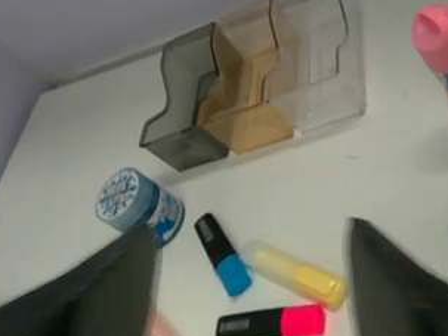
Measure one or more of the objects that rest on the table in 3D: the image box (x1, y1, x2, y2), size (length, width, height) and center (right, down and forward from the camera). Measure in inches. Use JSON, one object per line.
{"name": "yellow highlighter", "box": [241, 241, 347, 309], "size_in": [4.6, 1.1, 0.6], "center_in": [2.3, 3.5, 19.8]}
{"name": "black and blue marker", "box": [194, 213, 253, 298], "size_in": [3.9, 1.0, 0.6], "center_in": [0.0, 3.2, 22.3]}

